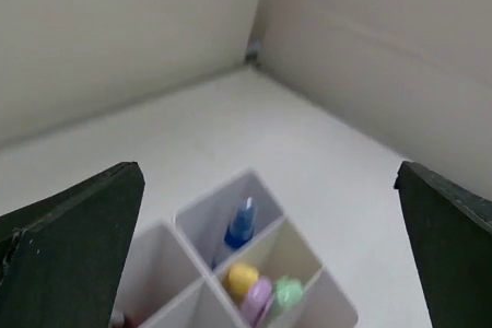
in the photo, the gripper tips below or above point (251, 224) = above
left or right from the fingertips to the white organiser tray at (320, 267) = right
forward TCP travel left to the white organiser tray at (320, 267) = 5.3 centimetres
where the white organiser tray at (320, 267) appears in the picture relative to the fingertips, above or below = below
